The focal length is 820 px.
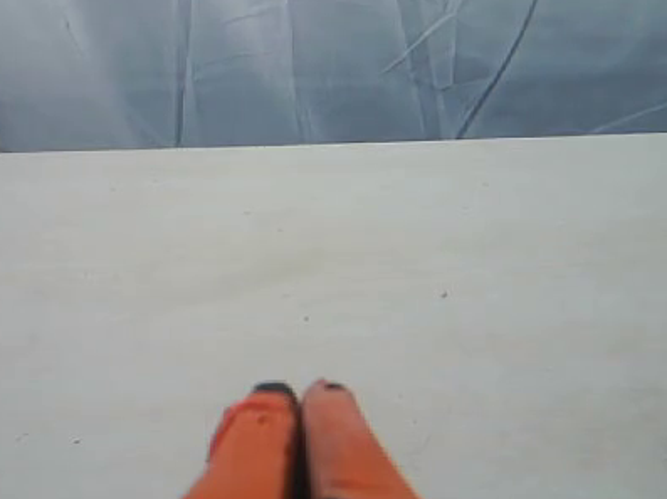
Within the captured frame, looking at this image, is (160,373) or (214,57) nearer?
(160,373)

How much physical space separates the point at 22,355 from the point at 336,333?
0.586ft

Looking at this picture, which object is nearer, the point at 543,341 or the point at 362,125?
the point at 543,341

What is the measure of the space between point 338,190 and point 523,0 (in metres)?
0.304

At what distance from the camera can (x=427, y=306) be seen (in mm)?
499

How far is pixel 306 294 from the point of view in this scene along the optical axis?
1.680ft

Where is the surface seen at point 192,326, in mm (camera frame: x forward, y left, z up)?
(484, 83, -45)

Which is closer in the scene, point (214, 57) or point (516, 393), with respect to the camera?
point (516, 393)

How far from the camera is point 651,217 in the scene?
23.28 inches

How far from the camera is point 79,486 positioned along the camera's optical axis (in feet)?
1.247

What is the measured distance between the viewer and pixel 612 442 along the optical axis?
0.401 metres

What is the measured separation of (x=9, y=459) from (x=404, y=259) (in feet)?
0.884

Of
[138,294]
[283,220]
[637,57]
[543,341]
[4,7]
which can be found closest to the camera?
[543,341]

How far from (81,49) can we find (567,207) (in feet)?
1.574

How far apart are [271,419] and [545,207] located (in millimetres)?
532

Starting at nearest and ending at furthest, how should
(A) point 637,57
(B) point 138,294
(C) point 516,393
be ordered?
1. (C) point 516,393
2. (B) point 138,294
3. (A) point 637,57

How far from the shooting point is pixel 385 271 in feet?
1.750

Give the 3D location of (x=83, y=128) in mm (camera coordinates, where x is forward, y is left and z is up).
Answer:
(826, 254, 123)

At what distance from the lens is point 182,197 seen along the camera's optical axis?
0.632 meters

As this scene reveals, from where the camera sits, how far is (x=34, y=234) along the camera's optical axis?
0.587m

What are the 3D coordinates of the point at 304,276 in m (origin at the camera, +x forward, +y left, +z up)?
(0.531, 0.018, -0.017)

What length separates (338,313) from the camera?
0.494 metres

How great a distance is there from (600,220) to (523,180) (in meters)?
0.078
